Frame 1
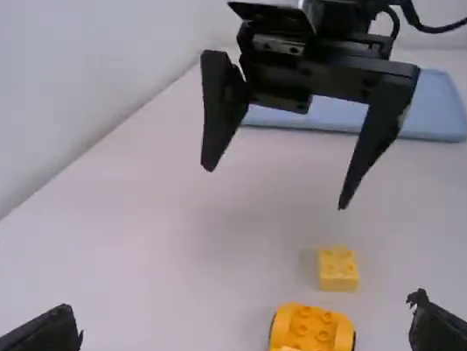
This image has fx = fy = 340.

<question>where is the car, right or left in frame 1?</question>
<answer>Right.</answer>
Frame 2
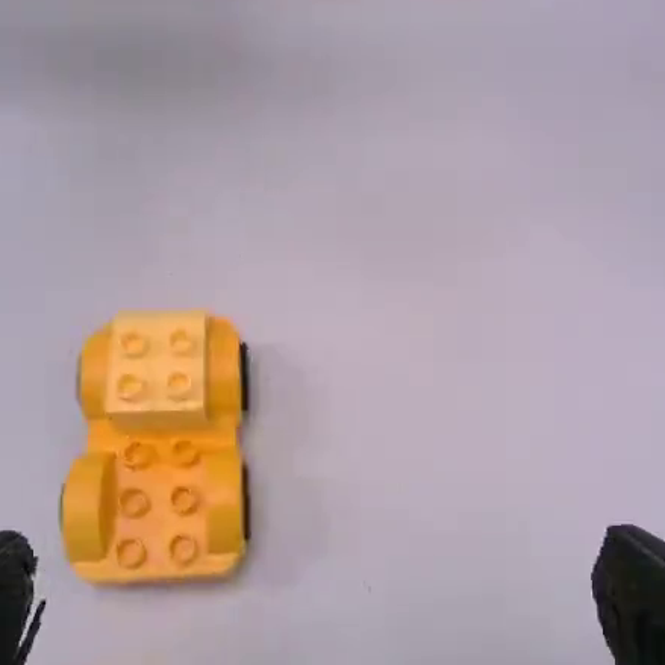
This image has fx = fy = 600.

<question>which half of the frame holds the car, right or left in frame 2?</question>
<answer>Left.</answer>
